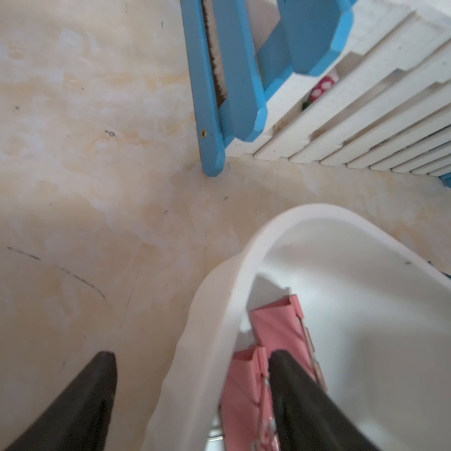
What side-to-side motion aligns the claw with the crib at 391,97? (in inches) A rough figure will do. Count right as positive. 4
In the direction the gripper is pointing, how far off is the crib at 391,97? (in inches) A rough figure will do. 3
In this wrist-cam shot, should you move up or down to point straight at the crib at 391,97? up
